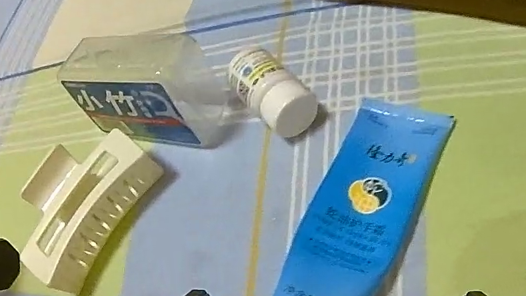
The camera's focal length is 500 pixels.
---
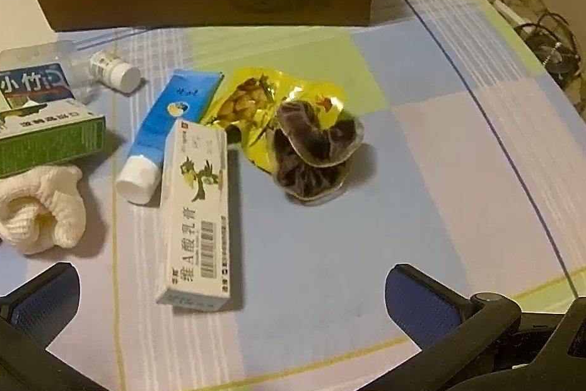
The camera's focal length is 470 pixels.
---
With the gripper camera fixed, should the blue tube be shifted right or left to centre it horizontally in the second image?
right
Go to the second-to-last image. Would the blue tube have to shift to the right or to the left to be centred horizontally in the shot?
left
